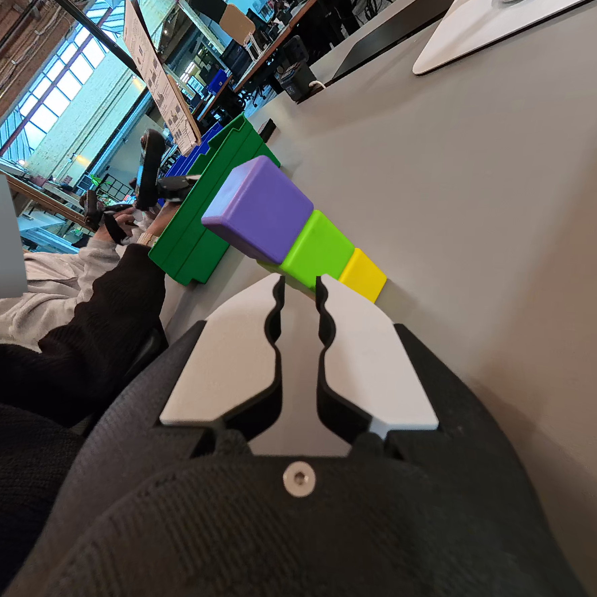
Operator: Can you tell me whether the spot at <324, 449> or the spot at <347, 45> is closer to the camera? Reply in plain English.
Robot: the spot at <324, 449>
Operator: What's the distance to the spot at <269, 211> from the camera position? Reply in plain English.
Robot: Roughly 14 centimeters from the viewpoint.
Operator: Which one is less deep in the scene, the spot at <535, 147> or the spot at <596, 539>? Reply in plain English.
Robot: Pretty sure it's the spot at <596, 539>.
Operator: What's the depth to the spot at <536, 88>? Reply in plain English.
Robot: Roughly 19 centimeters.
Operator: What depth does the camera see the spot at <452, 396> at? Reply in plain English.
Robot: Estimated at 7 centimeters.
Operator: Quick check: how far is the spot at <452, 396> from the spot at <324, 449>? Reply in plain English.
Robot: It comes to 13 centimeters.
